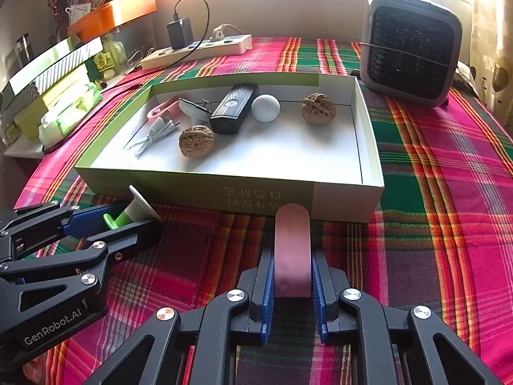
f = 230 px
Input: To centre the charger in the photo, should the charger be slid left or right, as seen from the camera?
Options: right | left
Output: right
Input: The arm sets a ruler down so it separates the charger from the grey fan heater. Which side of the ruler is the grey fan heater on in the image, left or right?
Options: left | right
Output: right
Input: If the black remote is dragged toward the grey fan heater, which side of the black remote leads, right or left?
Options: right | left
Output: right
